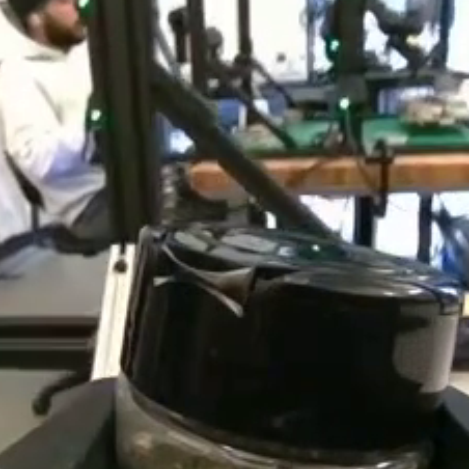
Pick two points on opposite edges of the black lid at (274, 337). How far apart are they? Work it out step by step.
Actual size ≈ 4.1 cm
Edges: (132, 315), (449, 364)
Apparent size = √((449 - 132)² + (364 - 315)²) = 321 px
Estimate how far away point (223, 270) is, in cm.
8.0
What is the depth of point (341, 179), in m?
1.354
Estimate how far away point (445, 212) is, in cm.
148.0
